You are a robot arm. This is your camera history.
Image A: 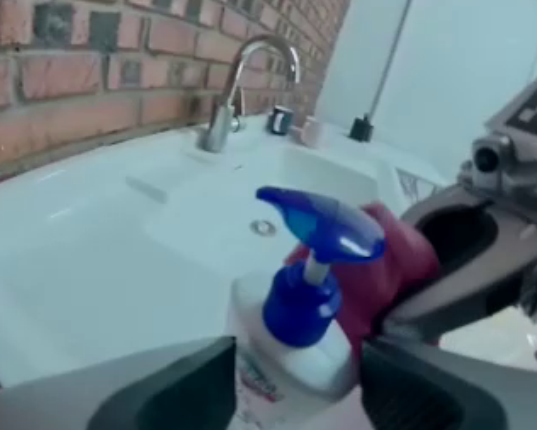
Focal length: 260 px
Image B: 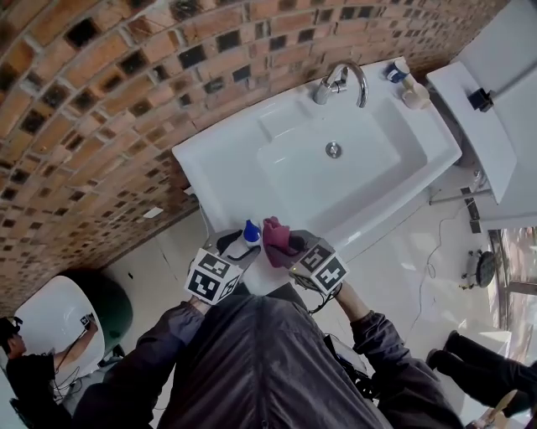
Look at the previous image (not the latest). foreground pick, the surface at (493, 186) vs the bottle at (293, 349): the bottle at (293, 349)
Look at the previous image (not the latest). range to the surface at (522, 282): 88 millimeters
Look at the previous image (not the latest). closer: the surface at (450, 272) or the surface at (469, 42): the surface at (450, 272)
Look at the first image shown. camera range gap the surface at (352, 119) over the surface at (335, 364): 1570 millimeters
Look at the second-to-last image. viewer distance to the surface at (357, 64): 1481 millimeters
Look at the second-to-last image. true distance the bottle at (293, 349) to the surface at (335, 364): 14 millimeters
